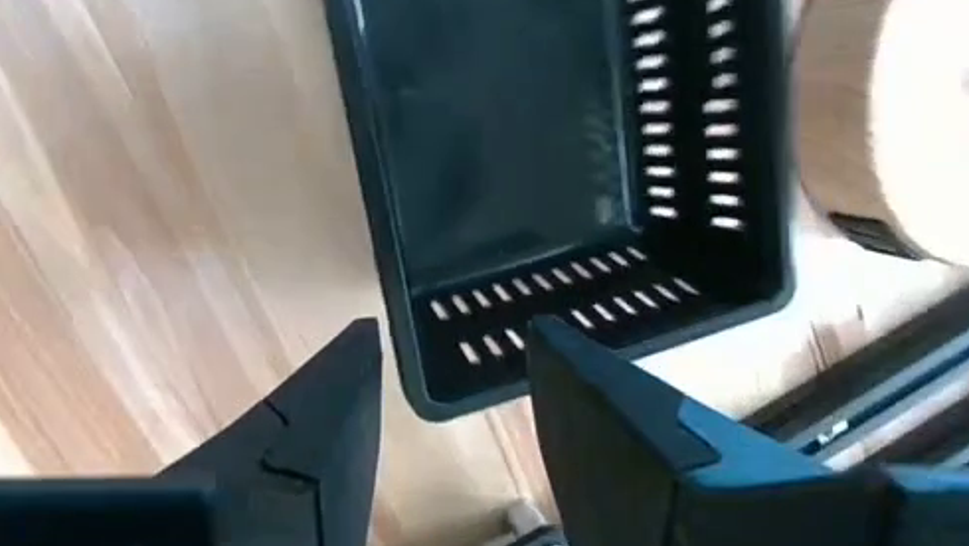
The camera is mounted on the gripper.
Tell the distance of the fingers tips to the black basket located at 548,115.
12.3 cm.
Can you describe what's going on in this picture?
A dark two-fingered gripper points at an empty plastic basket with slotted sides on a light wood-grain surface. A round, pale object with a brown side sits to the right of the basket. Some dark, rail-like parts are visible at the lower right.
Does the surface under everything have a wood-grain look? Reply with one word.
Yes
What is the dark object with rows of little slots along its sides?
A plastic basket
